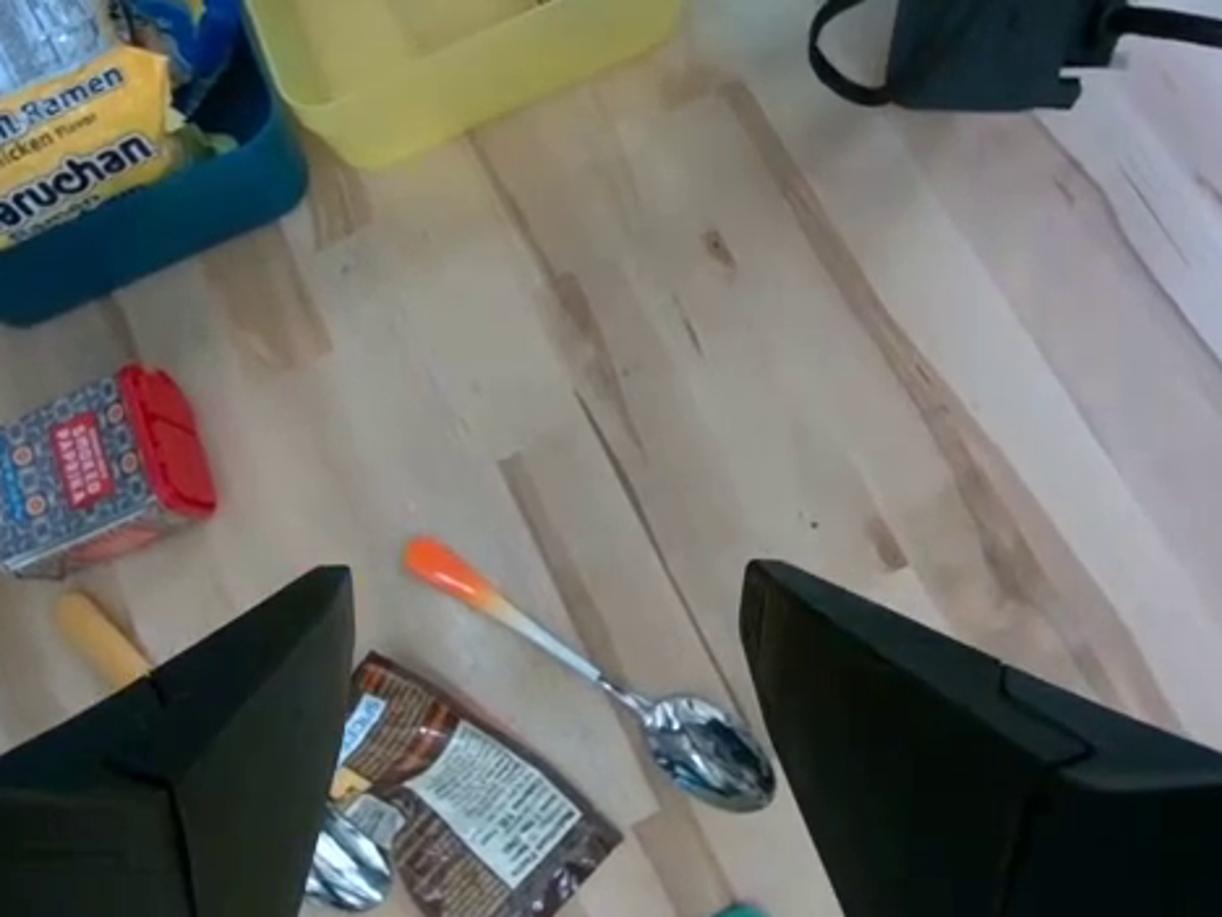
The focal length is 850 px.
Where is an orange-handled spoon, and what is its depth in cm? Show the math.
Pixel: (703, 748)
Edge pixels: (410, 541), (770, 798)
Apparent size = sqrt((770 - 410)**2 + (798 - 541)**2) = 442 px
Physical size ~ 17.1 cm
Distance from the camera = focal length * physical size / apparent size = 850 * 17.1 / 442 = 32.9 cm
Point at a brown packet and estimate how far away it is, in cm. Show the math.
Pixel: (500, 839)
Edge pixels: (395, 858), (506, 736)
Apparent size = sqrt((506 - 395)**2 + (858 - 736)**2) = 165 px
Physical size ~ 6.5 cm
Distance from the camera = focal length * physical size / apparent size = 850 * 6.5 / 165 = 33.5 cm
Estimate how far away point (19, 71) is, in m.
0.38
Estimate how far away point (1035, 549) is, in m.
0.33
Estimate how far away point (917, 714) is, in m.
0.08
